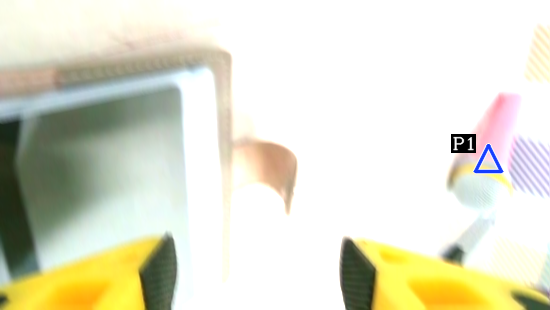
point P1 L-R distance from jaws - 9.3 in to the right
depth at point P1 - 14.7 in
